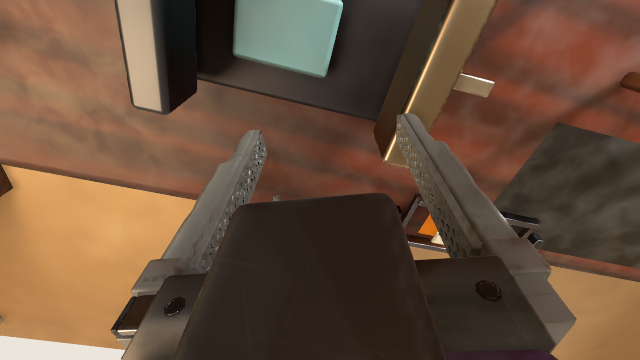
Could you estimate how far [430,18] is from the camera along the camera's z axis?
16.8 centimetres

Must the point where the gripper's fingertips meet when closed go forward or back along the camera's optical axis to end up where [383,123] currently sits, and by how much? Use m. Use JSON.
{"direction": "forward", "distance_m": 0.052}

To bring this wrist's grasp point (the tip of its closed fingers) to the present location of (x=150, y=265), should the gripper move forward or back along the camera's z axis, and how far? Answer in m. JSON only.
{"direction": "back", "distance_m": 0.085}

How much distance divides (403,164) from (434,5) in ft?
0.338

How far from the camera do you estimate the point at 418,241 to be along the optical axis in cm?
34.8

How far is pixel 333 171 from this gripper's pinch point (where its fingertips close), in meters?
0.134

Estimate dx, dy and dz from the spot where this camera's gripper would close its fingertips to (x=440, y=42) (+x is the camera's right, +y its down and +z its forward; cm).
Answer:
(6.4, -5.2, -1.0)

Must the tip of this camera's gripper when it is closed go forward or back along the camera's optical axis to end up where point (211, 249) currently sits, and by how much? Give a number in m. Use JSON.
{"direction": "back", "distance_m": 0.073}

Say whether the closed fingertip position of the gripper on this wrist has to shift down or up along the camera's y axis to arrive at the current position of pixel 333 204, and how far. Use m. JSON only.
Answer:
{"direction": "down", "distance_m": 0.032}

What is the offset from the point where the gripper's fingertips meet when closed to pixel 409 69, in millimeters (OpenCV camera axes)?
(56, -48, 19)

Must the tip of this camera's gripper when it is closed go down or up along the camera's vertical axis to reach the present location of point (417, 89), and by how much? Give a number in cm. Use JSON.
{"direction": "up", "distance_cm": 3.0}

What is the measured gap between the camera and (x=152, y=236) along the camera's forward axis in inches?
59.54

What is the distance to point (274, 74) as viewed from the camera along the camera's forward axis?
0.234 meters

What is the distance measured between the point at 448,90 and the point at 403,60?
0.048m

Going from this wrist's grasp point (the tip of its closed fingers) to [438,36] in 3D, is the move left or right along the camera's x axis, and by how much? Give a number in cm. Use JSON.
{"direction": "right", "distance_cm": 6.3}

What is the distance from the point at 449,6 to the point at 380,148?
0.098m

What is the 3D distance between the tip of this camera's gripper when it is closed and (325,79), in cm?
9.2

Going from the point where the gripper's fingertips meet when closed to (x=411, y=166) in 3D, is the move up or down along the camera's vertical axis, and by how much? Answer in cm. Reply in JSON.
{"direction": "down", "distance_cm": 2.1}

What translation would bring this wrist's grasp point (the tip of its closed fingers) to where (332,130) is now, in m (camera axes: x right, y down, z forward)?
(0.007, -0.022, 0.104)

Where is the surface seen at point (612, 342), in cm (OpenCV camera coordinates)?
(230.7, 128.1, 213.0)
